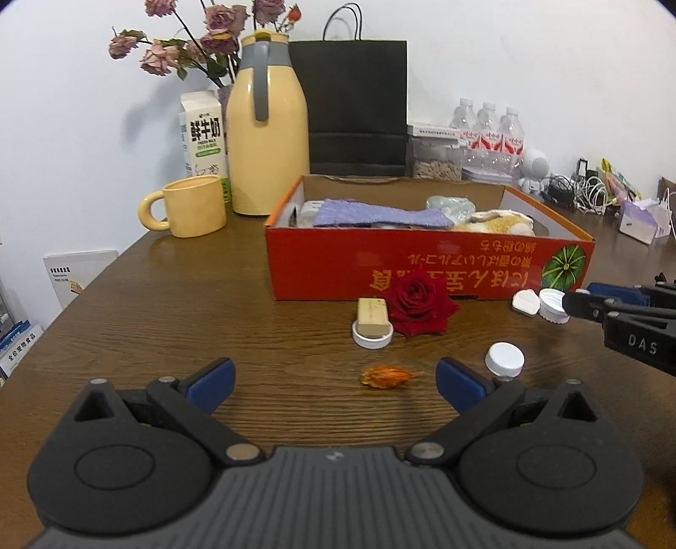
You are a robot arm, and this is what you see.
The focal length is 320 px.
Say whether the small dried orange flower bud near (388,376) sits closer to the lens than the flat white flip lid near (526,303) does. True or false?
true
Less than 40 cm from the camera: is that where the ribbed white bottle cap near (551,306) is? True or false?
true
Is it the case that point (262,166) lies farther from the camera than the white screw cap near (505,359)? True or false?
true
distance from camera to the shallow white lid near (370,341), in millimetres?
I'd say 223 mm.
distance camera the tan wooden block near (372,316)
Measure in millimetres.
227 mm.
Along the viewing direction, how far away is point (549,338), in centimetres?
Maybe 22.6 cm.
